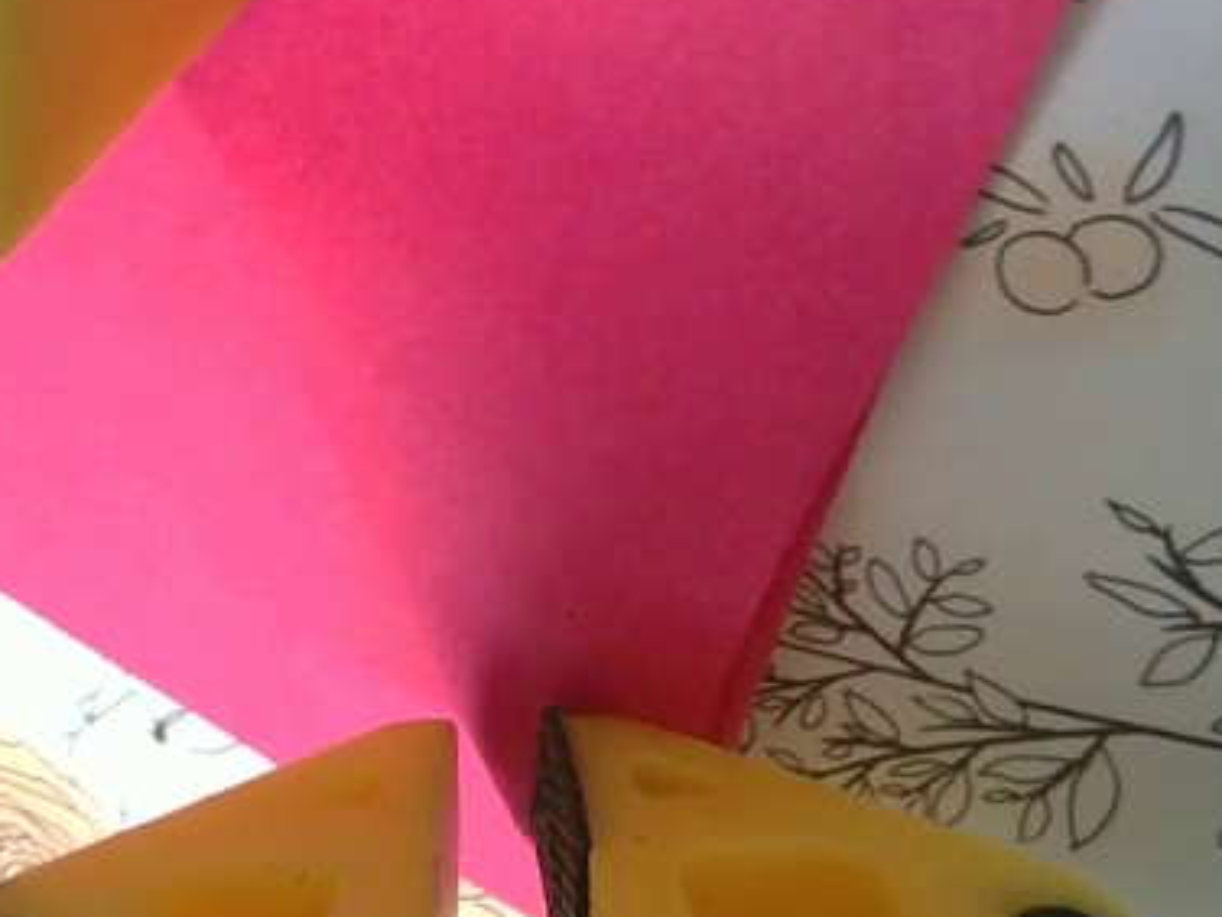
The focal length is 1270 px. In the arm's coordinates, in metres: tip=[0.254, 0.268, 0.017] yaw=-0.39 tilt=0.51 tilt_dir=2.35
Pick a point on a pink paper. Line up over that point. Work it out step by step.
Pink paper: pixel (430, 378)
Going straight down, the gripper lands at: (537, 738)
Gap right in the image: about -0.008 m
Gap up in the image: about 0.028 m
Image right, in the arm's axes = (cos(yaw), sin(yaw)) = (cos(-0.39), sin(-0.39)) = (0.925, -0.380)
Image up, in the arm's axes = (-sin(yaw), cos(yaw)) = (0.380, 0.925)
Move = gap right * image right + gap up * image up = -0.008 * (0.925, -0.380) + 0.028 * (0.380, 0.925) = (0.003, 0.029) m
Goal = tip + move = (0.254, 0.268) + (0.003, 0.029) = (0.257, 0.297) m
Length of the move = sqrt(0.003^2 + 0.029^2) = 0.029 m
Lined up already (within 0.02 m)? 0.029 >= 0.02, so no
